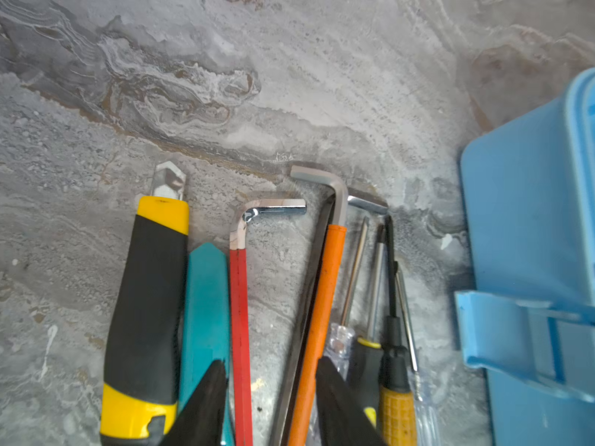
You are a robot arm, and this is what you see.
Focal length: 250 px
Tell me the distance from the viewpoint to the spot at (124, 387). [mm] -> About 122 mm.
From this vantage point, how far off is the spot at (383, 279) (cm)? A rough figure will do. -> About 19 cm.
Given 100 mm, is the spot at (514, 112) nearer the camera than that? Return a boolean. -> False
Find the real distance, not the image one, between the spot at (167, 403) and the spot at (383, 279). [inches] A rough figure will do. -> About 6 in.
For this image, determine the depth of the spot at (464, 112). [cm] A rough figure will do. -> About 22 cm.
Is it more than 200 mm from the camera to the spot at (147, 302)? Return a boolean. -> False
